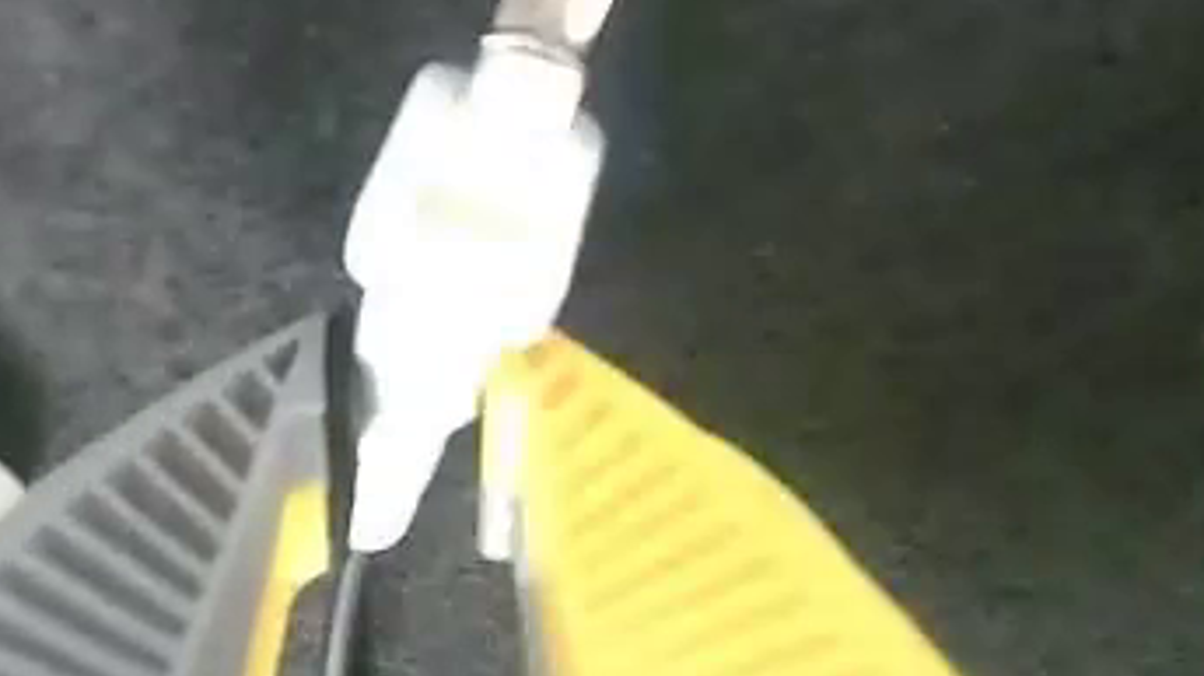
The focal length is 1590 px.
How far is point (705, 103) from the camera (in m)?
0.116
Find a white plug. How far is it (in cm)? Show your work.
Location: (474, 208)
Opposite edges: (353, 209), (569, 281)
Apparent size = √((569 - 353)² + (281 - 209)²) = 228 px
Real size ≈ 1.6 cm
Depth = focal length × real size / apparent size = 1590 × 1.6 / 228 = 11.2 cm
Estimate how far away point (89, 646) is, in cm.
9.0
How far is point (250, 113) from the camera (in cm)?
11.7
